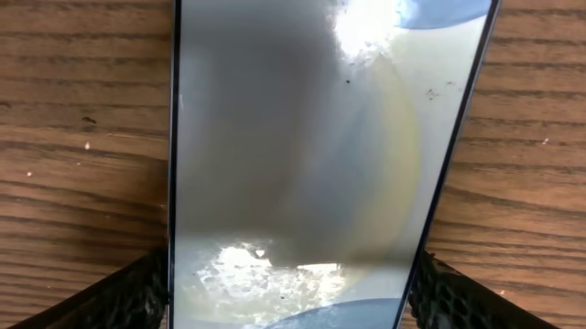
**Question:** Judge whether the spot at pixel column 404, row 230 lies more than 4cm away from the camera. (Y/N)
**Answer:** Y.

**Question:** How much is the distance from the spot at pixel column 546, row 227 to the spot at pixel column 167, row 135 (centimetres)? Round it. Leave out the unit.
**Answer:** 13

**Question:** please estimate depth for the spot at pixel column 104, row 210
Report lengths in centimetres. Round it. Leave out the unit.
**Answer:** 9

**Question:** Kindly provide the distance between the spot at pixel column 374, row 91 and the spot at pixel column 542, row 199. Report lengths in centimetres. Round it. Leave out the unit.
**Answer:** 7

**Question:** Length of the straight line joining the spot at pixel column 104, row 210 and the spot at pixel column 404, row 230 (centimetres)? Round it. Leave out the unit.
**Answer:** 9

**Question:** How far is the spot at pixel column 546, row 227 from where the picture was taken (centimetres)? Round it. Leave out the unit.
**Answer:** 10

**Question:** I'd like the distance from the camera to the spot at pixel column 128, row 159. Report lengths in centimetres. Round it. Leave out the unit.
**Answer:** 9

